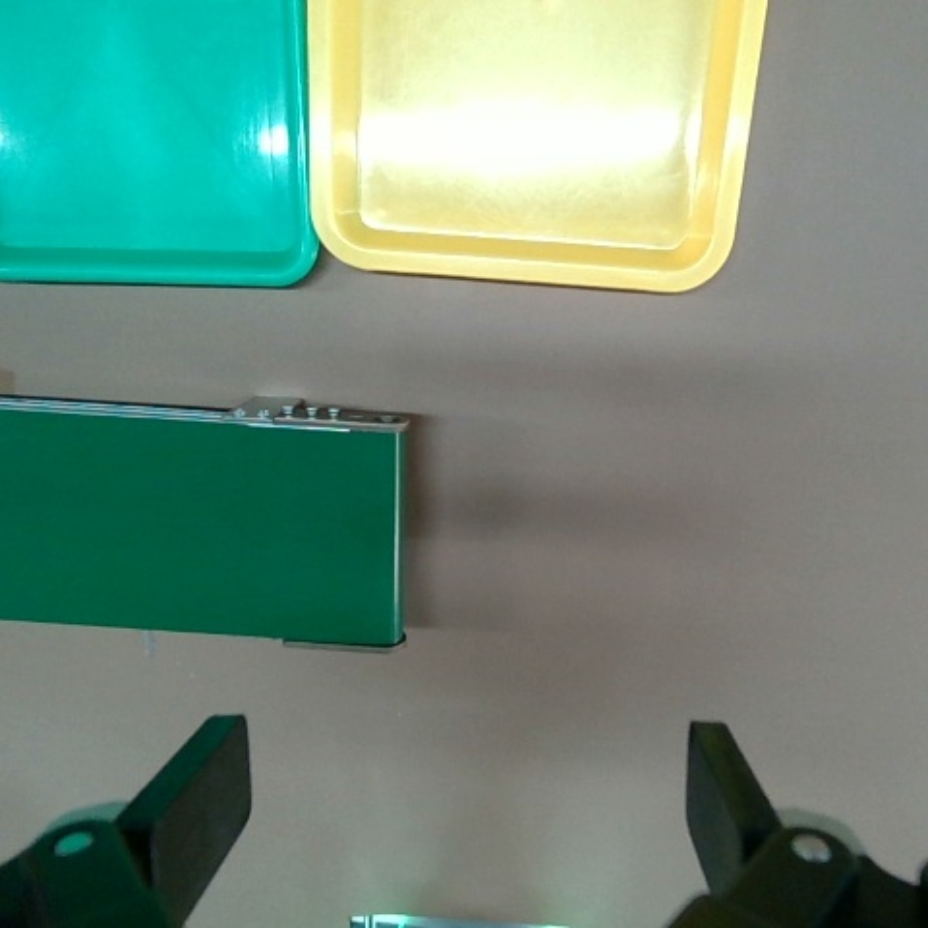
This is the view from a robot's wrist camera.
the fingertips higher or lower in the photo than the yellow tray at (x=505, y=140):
lower
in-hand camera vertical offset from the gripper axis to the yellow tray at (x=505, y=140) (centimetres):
up by 23.0
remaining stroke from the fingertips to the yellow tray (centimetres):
34.0
